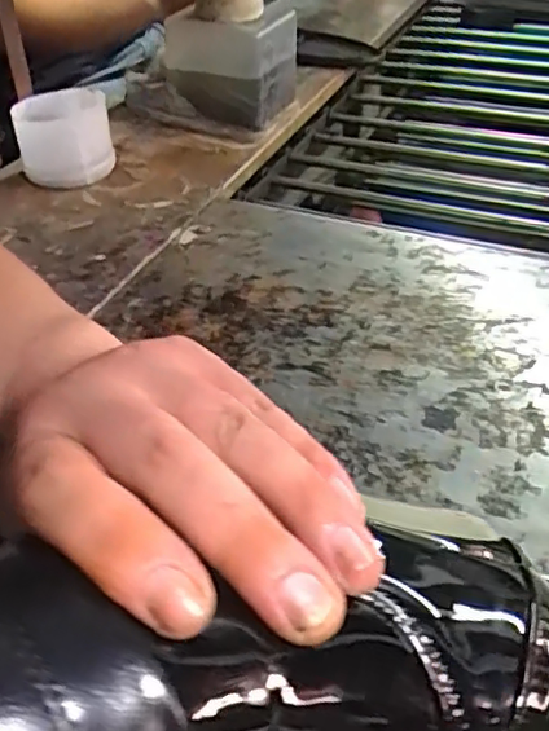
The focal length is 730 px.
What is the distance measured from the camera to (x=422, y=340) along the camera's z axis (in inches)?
20.00

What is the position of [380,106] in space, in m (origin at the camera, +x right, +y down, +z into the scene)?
(0.150, -0.368, 1.015)

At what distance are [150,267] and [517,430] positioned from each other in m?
0.320

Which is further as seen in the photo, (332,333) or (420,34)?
(420,34)

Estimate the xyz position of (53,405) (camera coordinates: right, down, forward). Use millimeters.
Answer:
(-61, 11, 201)

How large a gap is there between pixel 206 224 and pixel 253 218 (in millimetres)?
43

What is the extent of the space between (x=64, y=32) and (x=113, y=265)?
0.825 meters

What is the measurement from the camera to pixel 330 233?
618 millimetres

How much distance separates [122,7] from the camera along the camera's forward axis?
42.38 inches

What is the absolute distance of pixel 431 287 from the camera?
1.828ft

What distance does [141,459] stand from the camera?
17.8 centimetres

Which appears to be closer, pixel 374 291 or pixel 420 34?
pixel 374 291

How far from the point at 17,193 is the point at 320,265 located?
0.341 metres

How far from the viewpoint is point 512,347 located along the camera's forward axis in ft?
1.640

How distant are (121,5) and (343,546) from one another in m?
1.100

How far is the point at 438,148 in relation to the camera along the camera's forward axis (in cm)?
98.0

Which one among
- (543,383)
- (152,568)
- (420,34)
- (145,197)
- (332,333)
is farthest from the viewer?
(420,34)

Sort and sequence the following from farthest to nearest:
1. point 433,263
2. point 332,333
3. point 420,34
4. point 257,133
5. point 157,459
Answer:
point 420,34 > point 257,133 > point 433,263 > point 332,333 > point 157,459

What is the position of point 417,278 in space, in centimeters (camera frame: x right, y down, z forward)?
(11.1, -6.8, 56.5)

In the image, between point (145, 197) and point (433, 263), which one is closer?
point (433, 263)

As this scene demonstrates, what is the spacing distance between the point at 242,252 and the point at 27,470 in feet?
1.506

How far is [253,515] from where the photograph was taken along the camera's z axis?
0.172 meters

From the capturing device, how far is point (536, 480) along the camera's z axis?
41.2 cm
